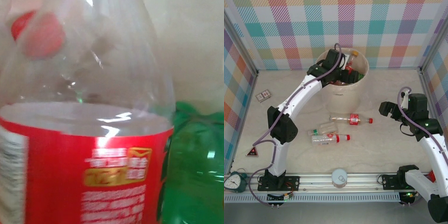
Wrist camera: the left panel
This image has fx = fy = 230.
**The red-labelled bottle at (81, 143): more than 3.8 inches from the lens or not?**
No

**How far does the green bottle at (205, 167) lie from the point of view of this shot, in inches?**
4.6 inches

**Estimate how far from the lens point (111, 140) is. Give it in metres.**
0.070 metres

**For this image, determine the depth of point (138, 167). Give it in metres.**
0.074 metres

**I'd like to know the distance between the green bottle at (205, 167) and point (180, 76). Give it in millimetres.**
65 millimetres

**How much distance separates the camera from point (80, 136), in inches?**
2.7 inches

